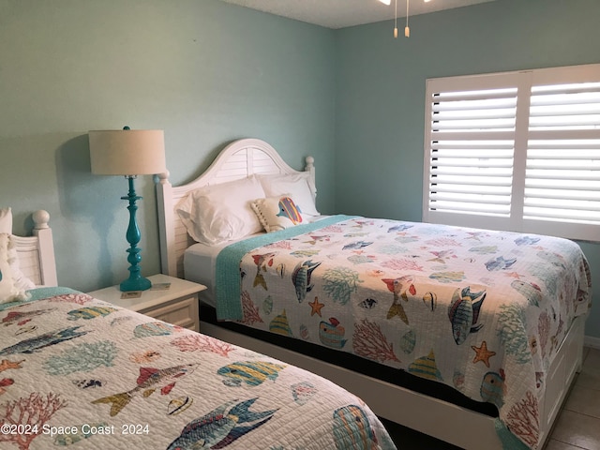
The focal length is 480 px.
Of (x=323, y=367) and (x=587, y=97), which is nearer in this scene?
(x=323, y=367)

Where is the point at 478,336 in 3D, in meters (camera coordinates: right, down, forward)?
(0.74, 0.46, 1.99)

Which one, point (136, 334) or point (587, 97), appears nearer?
point (136, 334)

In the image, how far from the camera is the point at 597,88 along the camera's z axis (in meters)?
3.22

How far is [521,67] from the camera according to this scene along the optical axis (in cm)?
351

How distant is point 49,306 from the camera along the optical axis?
6.41ft

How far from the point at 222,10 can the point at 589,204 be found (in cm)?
289

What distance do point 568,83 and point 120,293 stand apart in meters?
3.22

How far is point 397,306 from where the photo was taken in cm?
220

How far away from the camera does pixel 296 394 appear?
127cm

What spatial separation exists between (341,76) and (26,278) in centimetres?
320

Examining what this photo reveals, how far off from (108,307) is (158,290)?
31.8 inches

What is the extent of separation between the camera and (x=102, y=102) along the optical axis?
2727 mm

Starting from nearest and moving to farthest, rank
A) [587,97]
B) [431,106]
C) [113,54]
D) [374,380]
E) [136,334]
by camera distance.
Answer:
[136,334]
[374,380]
[113,54]
[587,97]
[431,106]

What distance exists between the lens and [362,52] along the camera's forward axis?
4277 millimetres

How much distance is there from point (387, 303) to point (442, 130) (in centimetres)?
218

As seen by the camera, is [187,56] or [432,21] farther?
[432,21]

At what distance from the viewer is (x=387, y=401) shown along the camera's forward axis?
7.53 ft

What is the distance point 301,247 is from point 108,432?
1.83 meters

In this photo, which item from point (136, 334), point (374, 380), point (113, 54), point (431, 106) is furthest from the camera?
point (431, 106)

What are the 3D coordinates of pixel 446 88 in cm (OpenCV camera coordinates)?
(117, -109, 384)

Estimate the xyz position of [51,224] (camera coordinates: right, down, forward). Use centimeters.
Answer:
(-132, 0, 255)

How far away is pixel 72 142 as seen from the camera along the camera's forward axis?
103 inches
